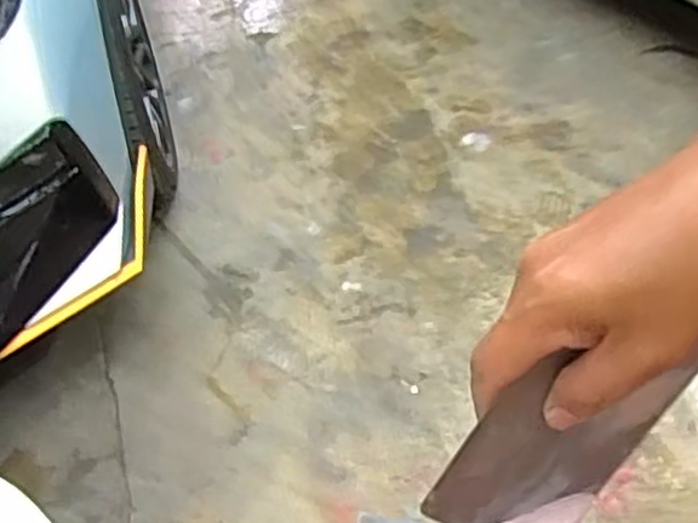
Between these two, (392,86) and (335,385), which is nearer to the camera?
(335,385)

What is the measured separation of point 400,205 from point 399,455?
0.74 meters

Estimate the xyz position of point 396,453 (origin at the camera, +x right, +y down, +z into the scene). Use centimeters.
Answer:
(9.1, 36.8, 154.7)

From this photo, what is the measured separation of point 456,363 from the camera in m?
1.69

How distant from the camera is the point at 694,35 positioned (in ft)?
8.20

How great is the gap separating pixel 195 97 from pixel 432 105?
0.80m

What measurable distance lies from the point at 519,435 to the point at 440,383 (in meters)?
1.30

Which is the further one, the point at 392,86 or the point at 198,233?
the point at 392,86

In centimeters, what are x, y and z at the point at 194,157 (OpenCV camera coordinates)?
(-44.5, -29.7, 233.7)

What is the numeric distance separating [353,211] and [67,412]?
85.4 cm

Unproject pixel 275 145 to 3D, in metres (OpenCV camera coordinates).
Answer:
(-0.209, -0.324, 2.317)

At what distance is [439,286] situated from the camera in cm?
187.1

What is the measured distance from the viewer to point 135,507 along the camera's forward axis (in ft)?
4.88

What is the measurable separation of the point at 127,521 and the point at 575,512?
4.044 ft

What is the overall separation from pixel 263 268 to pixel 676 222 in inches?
66.57

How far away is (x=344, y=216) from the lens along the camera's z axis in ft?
6.77

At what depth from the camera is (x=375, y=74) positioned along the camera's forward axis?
2586mm

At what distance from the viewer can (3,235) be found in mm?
1423

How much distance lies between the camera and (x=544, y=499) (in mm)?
410

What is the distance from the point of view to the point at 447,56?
2574mm

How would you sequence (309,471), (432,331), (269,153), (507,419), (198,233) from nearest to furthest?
(507,419)
(309,471)
(432,331)
(198,233)
(269,153)

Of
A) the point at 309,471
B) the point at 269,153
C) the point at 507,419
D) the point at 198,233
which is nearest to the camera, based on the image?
the point at 507,419

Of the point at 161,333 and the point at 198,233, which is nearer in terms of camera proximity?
the point at 161,333
